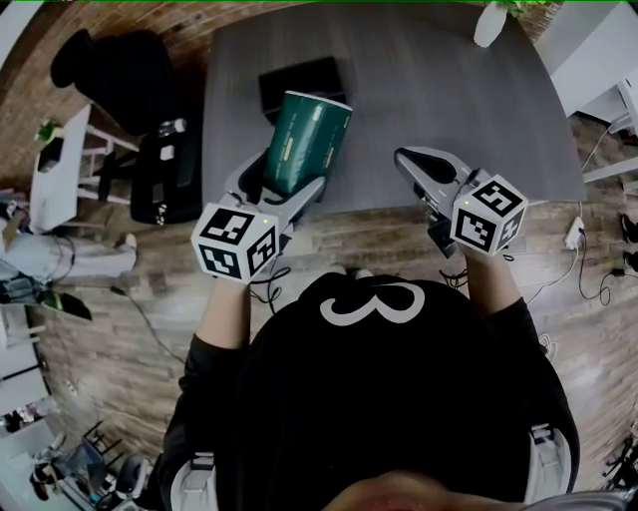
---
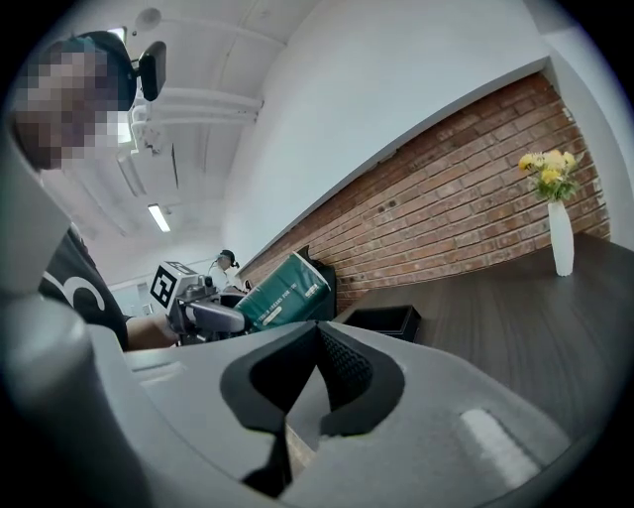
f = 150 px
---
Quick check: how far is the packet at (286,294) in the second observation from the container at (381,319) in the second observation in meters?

0.40 metres

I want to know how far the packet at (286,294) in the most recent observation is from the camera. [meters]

0.18 metres

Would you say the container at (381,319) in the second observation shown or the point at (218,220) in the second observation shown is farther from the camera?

the point at (218,220) in the second observation shown

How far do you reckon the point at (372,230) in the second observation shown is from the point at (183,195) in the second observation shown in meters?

3.47 metres

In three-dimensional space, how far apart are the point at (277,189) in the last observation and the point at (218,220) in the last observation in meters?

3.49 metres

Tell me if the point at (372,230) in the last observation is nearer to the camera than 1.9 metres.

yes

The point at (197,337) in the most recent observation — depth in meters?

0.16 metres

